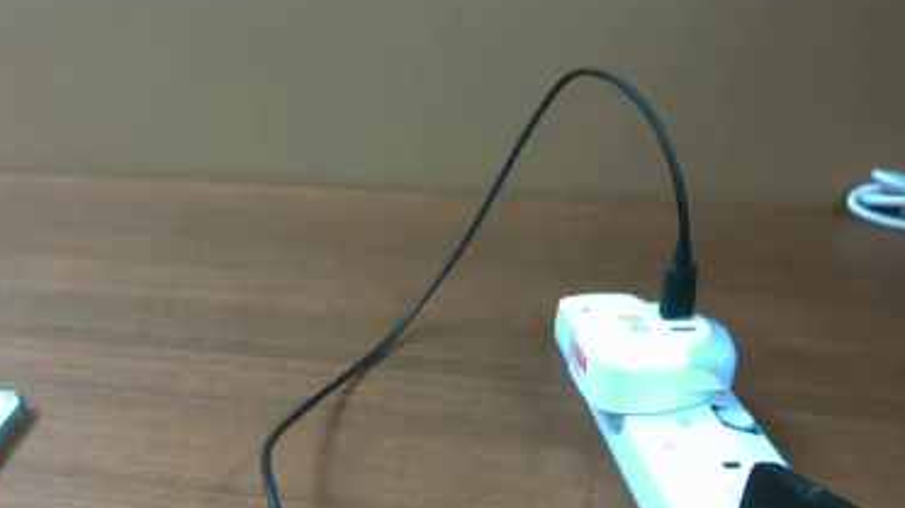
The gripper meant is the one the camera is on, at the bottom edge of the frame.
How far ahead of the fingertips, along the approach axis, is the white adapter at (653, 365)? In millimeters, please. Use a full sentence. Along where the gripper points, the separation between its tips and the white adapter at (653, 365) is 216 mm.
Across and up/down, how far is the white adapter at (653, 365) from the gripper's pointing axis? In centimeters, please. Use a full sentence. The sideways and vertical offset from the gripper's axis to the white adapter at (653, 365) is 12.9 cm to the right and 13.6 cm down.
